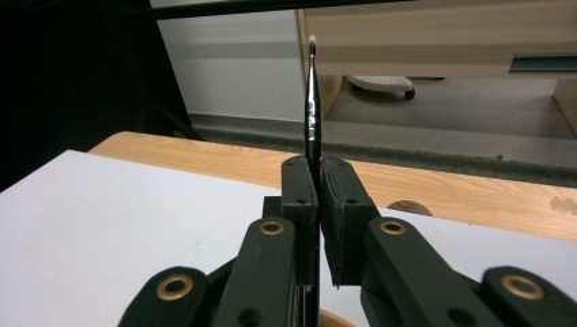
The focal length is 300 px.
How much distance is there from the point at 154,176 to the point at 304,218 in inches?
15.13

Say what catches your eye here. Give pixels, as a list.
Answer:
- brush (313, 102)

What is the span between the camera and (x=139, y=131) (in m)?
1.418

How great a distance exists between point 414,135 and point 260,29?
88.5cm

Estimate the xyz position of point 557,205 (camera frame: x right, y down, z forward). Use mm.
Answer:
(276, 43, 300)

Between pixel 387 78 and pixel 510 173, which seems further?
pixel 387 78

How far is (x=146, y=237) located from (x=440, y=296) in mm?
331

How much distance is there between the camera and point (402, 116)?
160.4 cm

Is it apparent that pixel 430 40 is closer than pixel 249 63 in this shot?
Yes

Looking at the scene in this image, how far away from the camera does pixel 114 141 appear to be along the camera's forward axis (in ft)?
1.800

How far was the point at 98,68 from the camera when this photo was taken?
3.902 ft

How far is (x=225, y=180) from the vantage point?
38.0cm

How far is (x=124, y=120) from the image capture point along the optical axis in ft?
4.392

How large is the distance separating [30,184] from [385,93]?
1778mm

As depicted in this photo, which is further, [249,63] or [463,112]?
[463,112]

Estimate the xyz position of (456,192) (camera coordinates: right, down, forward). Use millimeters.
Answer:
(191, 33, 334)

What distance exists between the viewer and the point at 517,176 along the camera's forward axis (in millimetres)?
1157

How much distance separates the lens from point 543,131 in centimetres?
133.7
